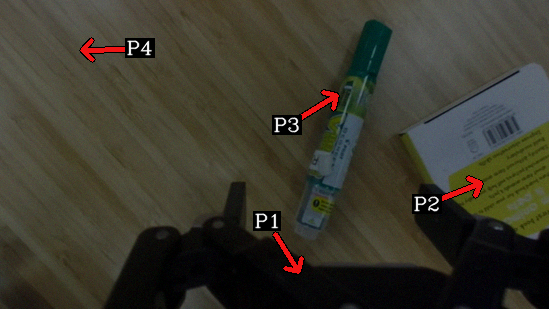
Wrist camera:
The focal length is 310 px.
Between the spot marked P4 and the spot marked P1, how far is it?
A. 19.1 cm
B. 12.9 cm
A
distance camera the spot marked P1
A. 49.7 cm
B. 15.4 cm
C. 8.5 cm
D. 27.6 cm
C
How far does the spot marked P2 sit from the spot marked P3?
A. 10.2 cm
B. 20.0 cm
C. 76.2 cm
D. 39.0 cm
A
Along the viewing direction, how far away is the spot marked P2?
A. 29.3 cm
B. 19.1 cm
B
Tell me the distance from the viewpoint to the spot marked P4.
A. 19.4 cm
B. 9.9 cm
A
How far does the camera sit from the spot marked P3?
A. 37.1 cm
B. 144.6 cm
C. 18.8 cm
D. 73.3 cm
C
